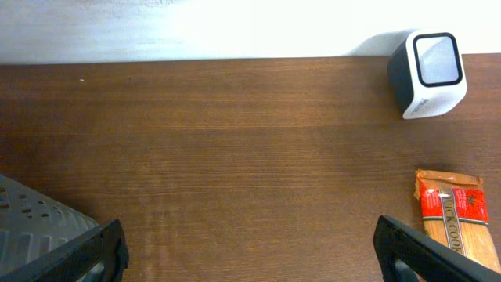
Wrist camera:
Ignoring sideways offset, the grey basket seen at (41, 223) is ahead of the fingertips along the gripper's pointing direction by 0.093 meters.
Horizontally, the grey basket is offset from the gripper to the left.
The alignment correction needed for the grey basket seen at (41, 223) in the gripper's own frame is 0.182 meters to the left and 0.087 meters down.
